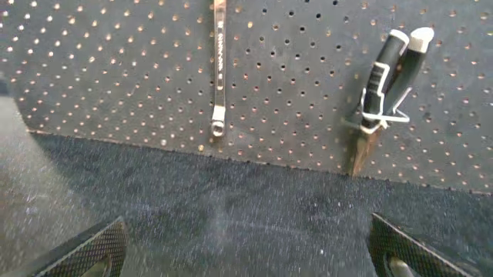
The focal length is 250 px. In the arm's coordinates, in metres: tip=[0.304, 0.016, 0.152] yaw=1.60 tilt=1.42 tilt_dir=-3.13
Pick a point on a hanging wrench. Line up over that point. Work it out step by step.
Hanging wrench: at (218, 69)
Going straight down, the gripper lands: below the picture
Error right in the picture: about -0.034 m
Error up in the picture: about 0.192 m
Picture right, in the arm's axes = (cos(yaw), sin(yaw)) = (cos(1.60), sin(1.60)) = (-0.029, 1.000)
Picture up, in the arm's axes = (-sin(yaw), cos(yaw)) = (-1.000, -0.029)
Move = error right * picture right + error up * picture up = -0.034 * (-0.029, 1.000) + 0.192 * (-1.000, -0.029) = (-0.191, -0.040) m
New position = tip + move = (0.304, 0.016) + (-0.191, -0.040) = (0.113, -0.024) m
Length of the move = sqrt((-0.191)^2 + (-0.040)^2) = 0.195 m
Lined up before the move (within 0.02 m)? 0.195 >= 0.02, so no
